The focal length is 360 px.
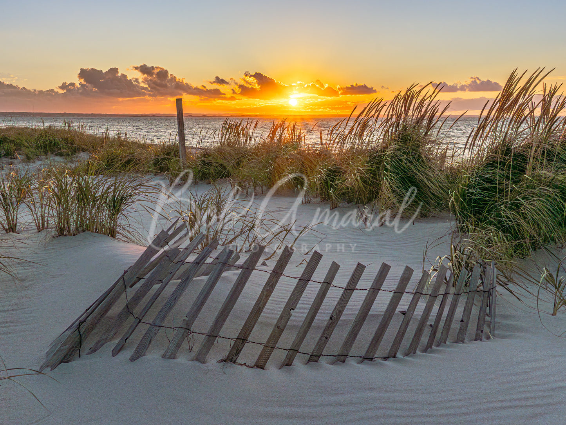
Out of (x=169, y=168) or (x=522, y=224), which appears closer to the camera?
(x=522, y=224)

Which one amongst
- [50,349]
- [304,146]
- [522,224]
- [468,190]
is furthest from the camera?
[304,146]

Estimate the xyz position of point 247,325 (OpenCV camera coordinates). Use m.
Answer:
(-0.21, 0.67, 2.15)

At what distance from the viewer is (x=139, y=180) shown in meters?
5.68

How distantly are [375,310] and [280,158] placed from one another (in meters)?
5.33

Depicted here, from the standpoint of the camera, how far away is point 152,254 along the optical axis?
231 centimetres

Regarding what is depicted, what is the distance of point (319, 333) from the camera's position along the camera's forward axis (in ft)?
9.24

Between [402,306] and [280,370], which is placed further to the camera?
[402,306]

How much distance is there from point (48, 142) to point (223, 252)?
12.2 meters

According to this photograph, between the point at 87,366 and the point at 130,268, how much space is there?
1.97ft

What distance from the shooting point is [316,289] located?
3455 millimetres

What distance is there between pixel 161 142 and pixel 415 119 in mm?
8734

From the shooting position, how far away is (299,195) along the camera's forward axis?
7.40m

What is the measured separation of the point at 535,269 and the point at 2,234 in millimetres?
5889

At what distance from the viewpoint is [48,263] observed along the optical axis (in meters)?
3.33

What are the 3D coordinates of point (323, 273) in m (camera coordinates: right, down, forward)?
(0.43, 0.64, 3.81)

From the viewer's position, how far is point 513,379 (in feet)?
7.01

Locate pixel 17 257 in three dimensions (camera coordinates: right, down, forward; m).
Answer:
(-2.50, 0.42, 3.39)

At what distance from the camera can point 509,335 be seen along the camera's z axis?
288 cm

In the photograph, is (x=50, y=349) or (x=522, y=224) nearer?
(x=50, y=349)

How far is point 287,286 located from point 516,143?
3.69 m

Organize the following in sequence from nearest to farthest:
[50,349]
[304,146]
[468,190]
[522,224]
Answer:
[50,349] → [522,224] → [468,190] → [304,146]

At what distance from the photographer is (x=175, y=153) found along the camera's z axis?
9.86 meters
